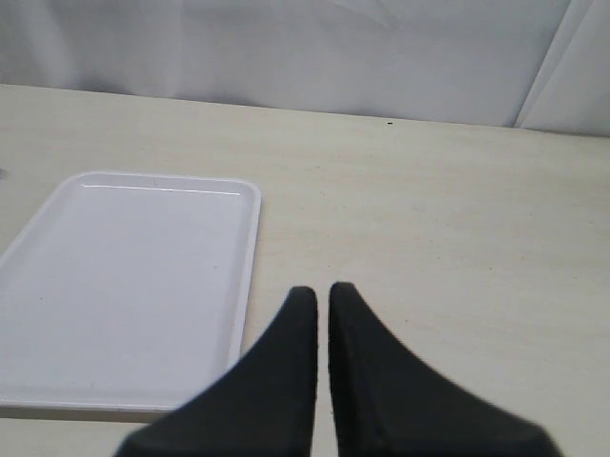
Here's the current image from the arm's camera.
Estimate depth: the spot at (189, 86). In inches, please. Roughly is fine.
27 inches
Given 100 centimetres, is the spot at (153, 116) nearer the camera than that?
yep
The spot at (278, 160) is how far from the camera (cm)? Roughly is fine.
56 centimetres
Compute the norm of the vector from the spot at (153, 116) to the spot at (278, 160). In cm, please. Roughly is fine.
20 centimetres
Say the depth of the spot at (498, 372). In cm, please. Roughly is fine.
33 centimetres
